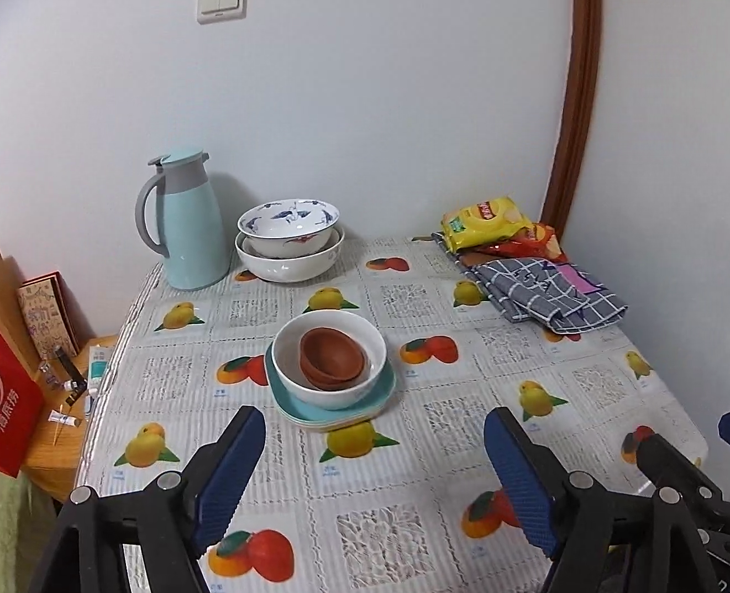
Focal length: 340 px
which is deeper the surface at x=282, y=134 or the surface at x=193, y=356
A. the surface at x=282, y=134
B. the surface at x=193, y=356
A
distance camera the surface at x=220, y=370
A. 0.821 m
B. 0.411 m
B
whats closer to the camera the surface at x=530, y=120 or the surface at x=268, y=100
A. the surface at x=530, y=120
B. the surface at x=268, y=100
B
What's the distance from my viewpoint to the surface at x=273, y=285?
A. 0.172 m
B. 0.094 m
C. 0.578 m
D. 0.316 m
C
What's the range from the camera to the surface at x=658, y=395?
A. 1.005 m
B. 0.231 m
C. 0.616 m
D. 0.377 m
D
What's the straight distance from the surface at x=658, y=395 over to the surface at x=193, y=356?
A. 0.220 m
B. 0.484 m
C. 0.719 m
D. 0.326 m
C
